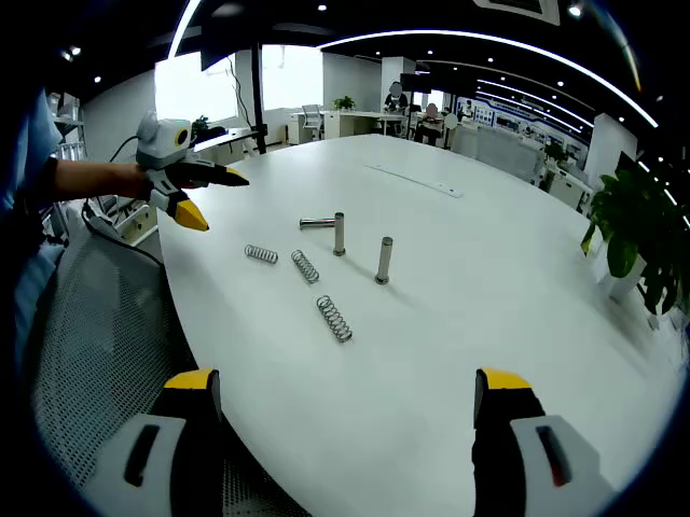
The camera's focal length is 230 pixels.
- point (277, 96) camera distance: 3.579 m
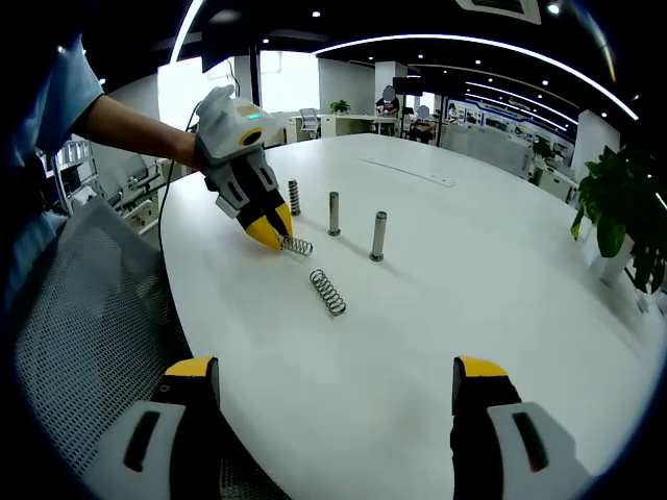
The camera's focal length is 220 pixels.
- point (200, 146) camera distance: 0.185 m
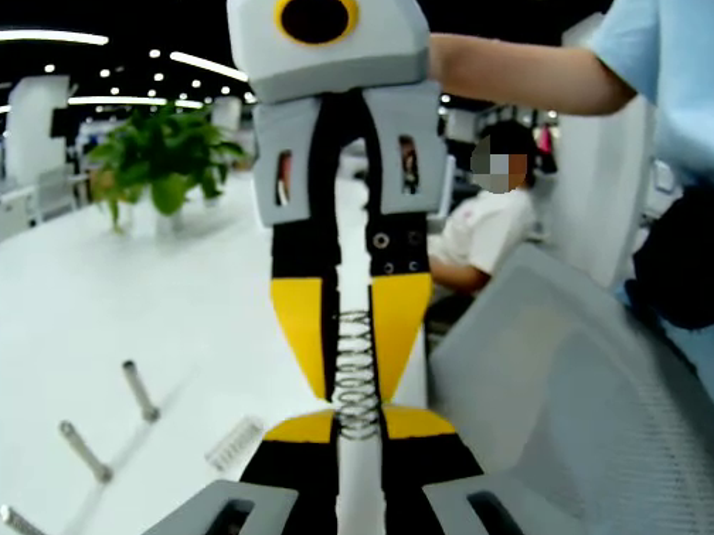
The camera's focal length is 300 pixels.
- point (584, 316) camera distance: 0.168 m
